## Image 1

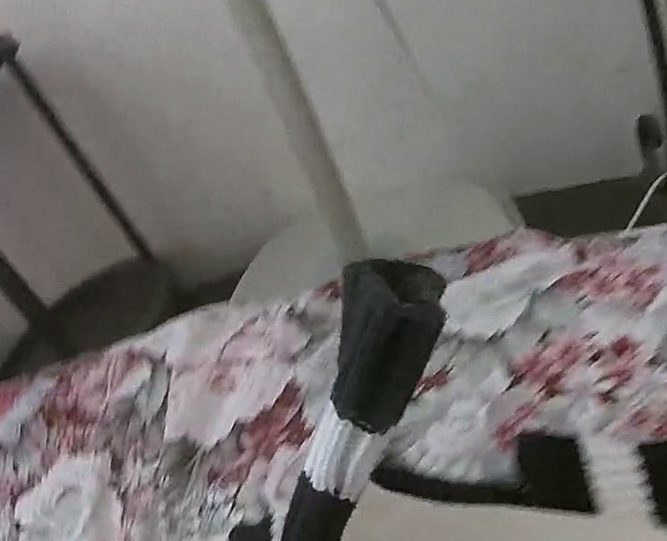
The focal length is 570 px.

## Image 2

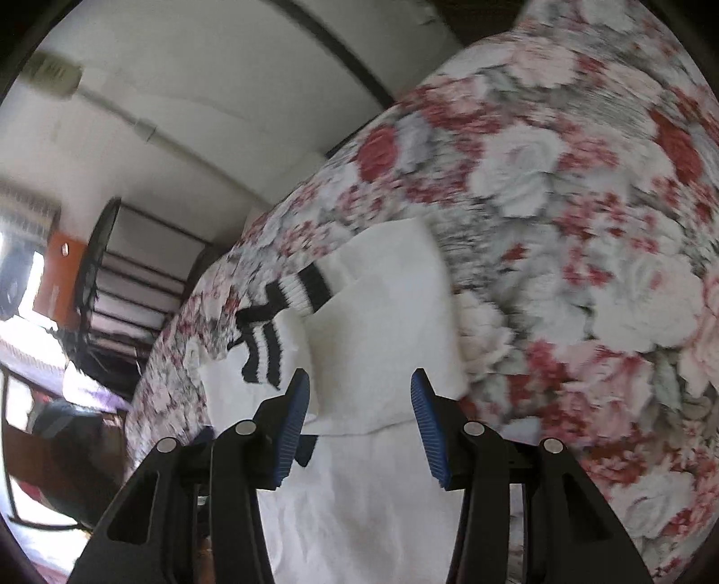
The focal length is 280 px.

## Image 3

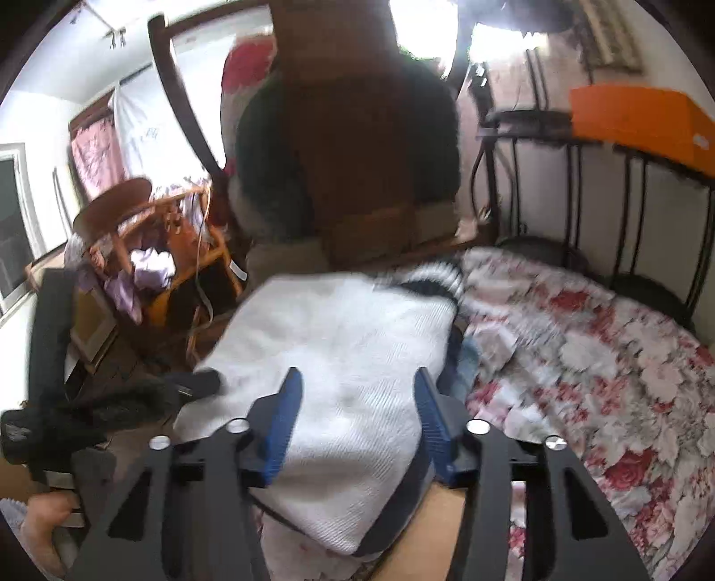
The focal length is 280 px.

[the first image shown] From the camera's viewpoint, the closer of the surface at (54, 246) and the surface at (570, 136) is the surface at (570, 136).
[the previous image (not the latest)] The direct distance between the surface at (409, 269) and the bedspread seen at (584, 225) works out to 14.9 cm.
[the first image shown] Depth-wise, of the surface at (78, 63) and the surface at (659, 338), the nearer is the surface at (659, 338).
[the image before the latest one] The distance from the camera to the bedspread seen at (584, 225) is 14.2 cm.
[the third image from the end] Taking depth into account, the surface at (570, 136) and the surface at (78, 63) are 65.4 cm apart.
